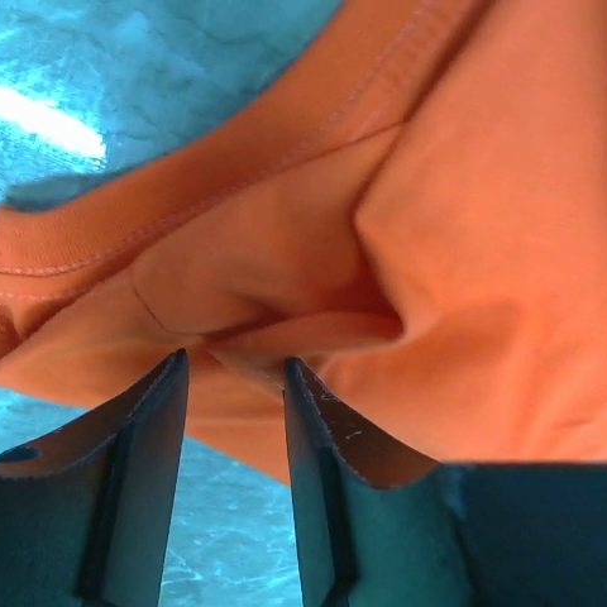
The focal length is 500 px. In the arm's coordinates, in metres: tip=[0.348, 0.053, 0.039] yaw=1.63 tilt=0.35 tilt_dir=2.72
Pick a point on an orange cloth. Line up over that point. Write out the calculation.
Orange cloth: at (424, 220)
Where the gripper would land: (231, 345)
Gap right in the image ≈ 0.059 m
Gap up in the image ≈ 0.037 m
Image right, in the arm's axes = (cos(yaw), sin(yaw)) = (cos(1.63), sin(1.63)) = (-0.059, 0.998)
Image up, in the arm's axes = (-sin(yaw), cos(yaw)) = (-0.998, -0.059)
Move = gap right · image right + gap up · image up = 0.059 · (-0.059, 0.998) + 0.037 · (-0.998, -0.059) = (-0.040, 0.057) m
Goal = tip + move = (0.348, 0.053) + (-0.040, 0.057) = (0.308, 0.110) m
Length of the move = √((-0.040)² + 0.057²) = 0.070 m
Lined up to begin with (within 0.02 m)? 0.070 ≥ 0.02, so no
